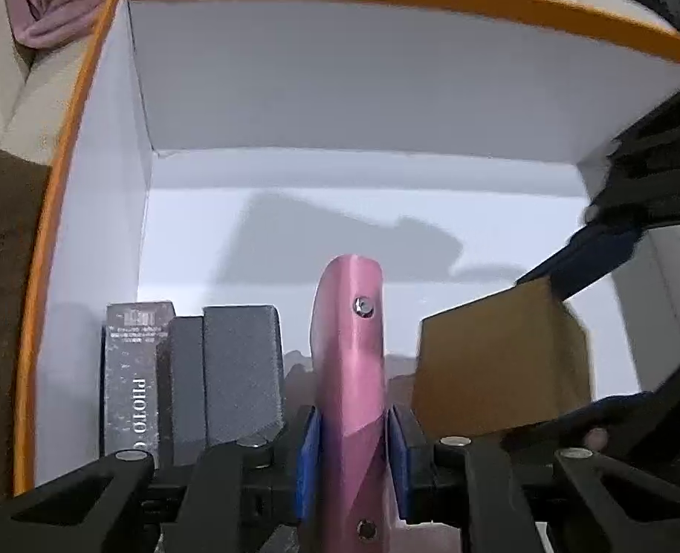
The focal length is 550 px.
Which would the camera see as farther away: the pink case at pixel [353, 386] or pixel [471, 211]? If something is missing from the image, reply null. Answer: Pixel [471, 211]
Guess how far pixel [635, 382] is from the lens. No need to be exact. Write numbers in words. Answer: Twenty-six centimetres
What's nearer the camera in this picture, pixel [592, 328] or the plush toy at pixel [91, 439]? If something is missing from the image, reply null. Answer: null
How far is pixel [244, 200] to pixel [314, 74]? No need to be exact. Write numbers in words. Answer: Seven centimetres
